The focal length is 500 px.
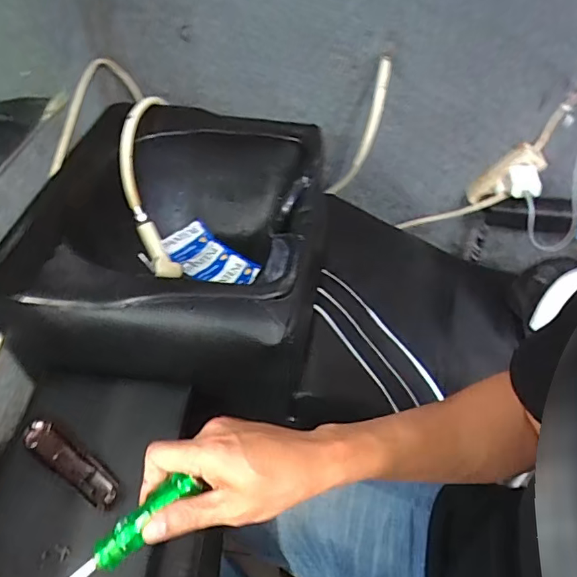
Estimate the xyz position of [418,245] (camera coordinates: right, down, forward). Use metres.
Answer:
(0.285, -0.095, 1.088)

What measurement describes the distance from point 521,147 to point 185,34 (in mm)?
670

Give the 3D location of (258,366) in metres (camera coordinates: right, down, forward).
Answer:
(-0.041, 0.107, 0.680)

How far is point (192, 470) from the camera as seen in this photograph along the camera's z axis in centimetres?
37.0

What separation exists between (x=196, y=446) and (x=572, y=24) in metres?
0.82

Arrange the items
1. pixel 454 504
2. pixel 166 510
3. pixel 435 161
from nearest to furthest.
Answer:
pixel 166 510
pixel 454 504
pixel 435 161

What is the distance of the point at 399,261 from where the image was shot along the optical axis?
100.5cm

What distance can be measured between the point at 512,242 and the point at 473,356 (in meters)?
0.41

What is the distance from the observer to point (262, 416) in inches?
28.89

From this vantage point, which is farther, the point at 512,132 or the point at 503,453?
the point at 512,132

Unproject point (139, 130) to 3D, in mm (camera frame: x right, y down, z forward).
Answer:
(-269, -286, 896)

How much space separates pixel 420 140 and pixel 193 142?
1.549 ft

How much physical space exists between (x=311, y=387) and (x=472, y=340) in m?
0.34

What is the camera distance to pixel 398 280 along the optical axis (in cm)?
92.4

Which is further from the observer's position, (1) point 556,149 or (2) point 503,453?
(1) point 556,149

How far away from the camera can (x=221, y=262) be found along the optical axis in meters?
0.91

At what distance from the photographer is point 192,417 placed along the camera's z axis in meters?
0.73

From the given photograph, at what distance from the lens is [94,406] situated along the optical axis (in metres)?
0.61

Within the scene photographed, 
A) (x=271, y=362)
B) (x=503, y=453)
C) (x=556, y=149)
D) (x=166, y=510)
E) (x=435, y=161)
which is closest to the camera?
(x=166, y=510)

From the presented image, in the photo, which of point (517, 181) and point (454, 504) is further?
point (517, 181)

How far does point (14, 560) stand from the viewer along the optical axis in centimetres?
53.5

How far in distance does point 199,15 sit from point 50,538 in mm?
849

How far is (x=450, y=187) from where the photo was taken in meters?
1.09
